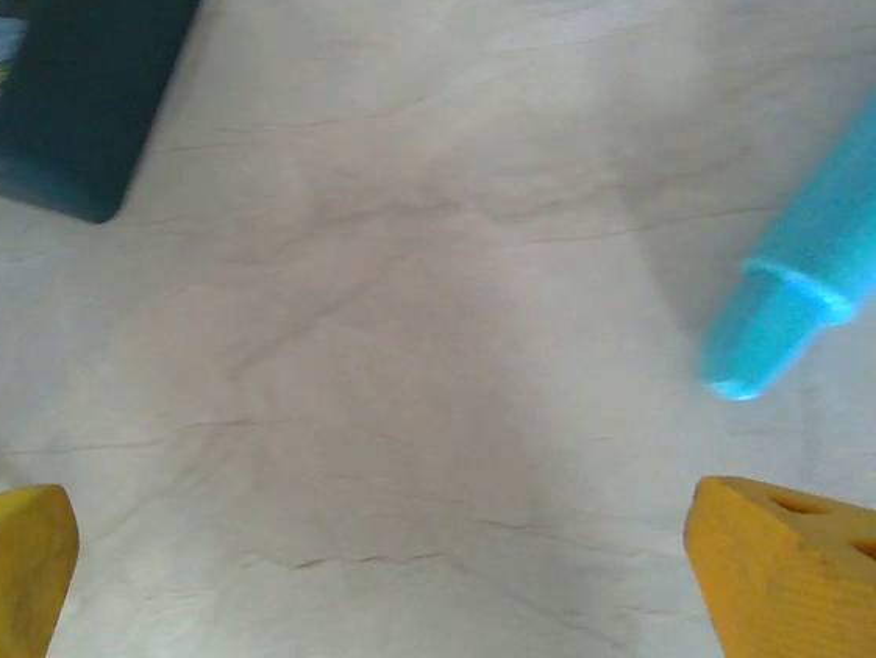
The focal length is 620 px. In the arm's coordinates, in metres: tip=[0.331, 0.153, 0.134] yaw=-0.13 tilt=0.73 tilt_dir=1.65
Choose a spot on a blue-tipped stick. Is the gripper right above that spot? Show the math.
Blue-tipped stick: at (806, 275)
Going straight down, the gripper lands at: (443, 474)
Offset right in the picture ≈ 0.106 m
Offset up in the picture ≈ 0.054 m
Picture right, in the arm's axes = (cos(yaw), sin(yaw)) = (cos(-0.13), sin(-0.13)) = (0.992, -0.130)
Picture up, in the arm's axes = (-sin(yaw), cos(yaw)) = (0.130, 0.992)
Move = offset right × picture right + offset up × picture up = 0.106 × (0.992, -0.130) + 0.054 × (0.130, 0.992) = (0.112, 0.040) m
New position = tip + move = (0.331, 0.153) + (0.112, 0.040) = (0.443, 0.193) m
Distance to move = √(0.112² + 0.040²) = 0.119 m
Lined up (within 0.02 m)? 0.119 ≥ 0.02, so no
